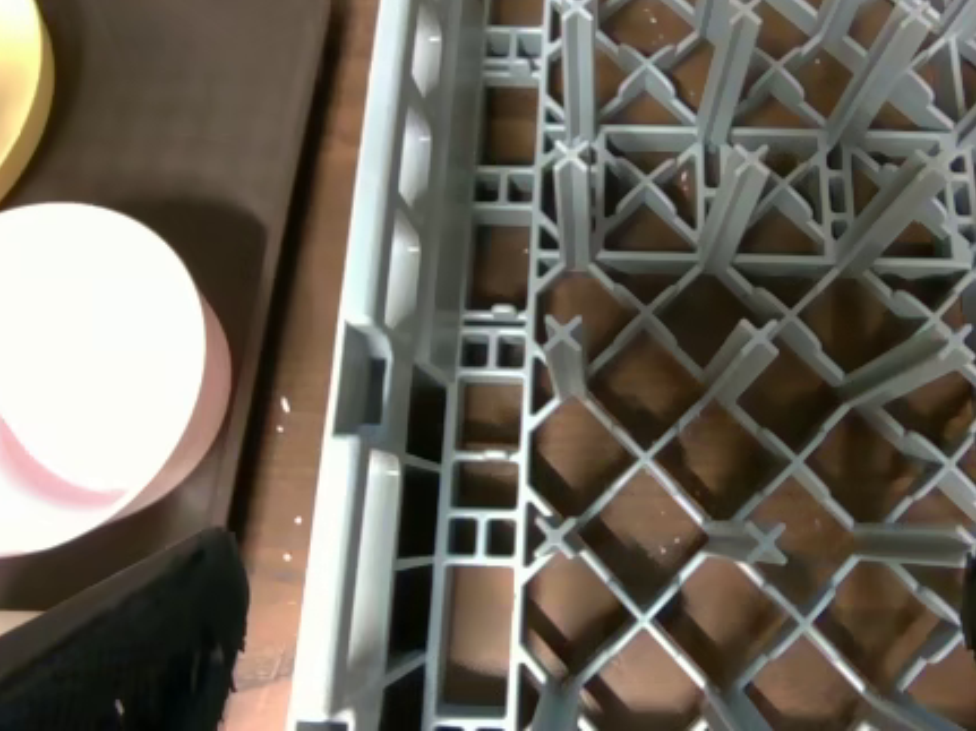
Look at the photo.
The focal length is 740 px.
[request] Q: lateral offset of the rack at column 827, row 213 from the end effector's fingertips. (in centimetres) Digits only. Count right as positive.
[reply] 9.1
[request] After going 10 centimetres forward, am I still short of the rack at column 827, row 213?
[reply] yes
